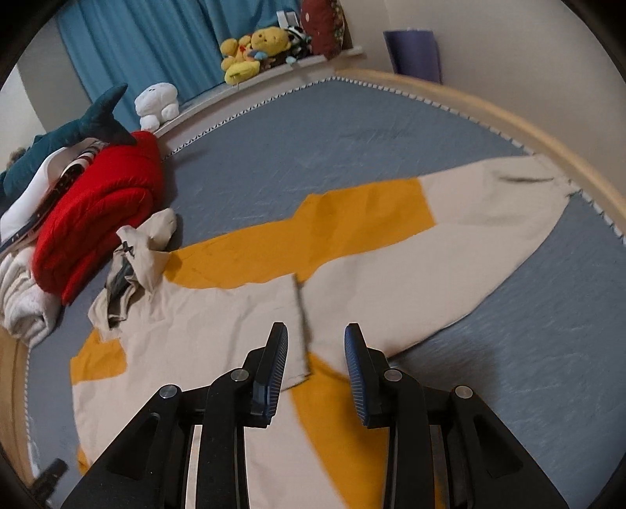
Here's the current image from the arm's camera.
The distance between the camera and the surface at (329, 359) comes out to 211 mm.
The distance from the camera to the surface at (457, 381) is 180 mm.
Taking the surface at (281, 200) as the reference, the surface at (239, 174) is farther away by 110 mm.
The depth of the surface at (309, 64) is 775 mm.
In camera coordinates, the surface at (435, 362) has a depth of 199 mm.
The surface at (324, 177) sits 412 mm from the camera.
